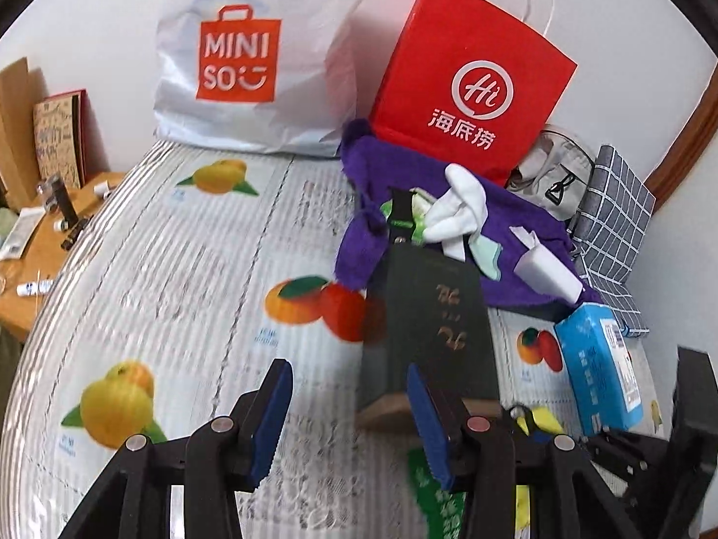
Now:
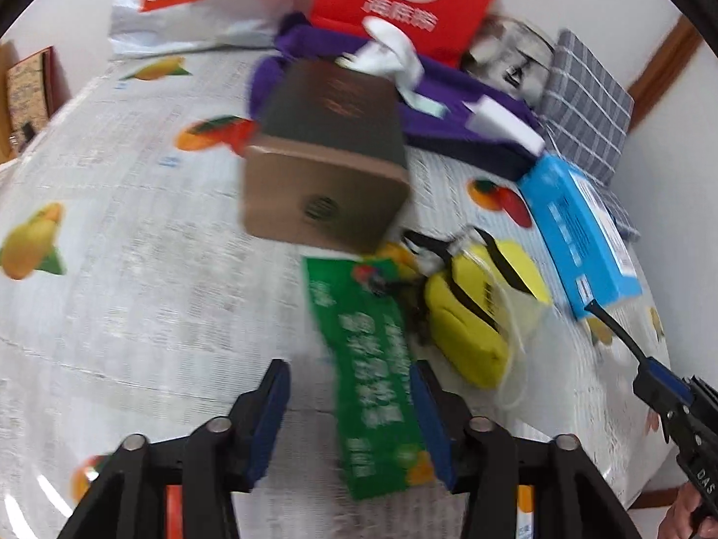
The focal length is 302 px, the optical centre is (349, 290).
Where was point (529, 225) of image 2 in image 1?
[560, 367]
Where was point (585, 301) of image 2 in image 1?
[597, 432]
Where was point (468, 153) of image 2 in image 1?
[520, 308]
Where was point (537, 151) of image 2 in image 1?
[576, 300]
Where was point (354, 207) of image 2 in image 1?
hidden
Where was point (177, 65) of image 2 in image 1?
[240, 176]
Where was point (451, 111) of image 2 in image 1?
[503, 248]
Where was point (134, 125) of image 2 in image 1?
[208, 267]
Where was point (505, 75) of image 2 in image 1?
[547, 192]
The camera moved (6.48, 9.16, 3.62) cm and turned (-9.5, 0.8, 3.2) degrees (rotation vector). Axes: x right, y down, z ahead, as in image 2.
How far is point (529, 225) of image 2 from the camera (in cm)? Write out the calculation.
In image 1: (560, 367)
Lens distortion: too large to triangulate
Depth: about 25.3 cm
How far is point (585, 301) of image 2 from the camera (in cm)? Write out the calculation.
In image 1: (597, 432)
Lens distortion: too large to triangulate
Depth: about 20.3 cm
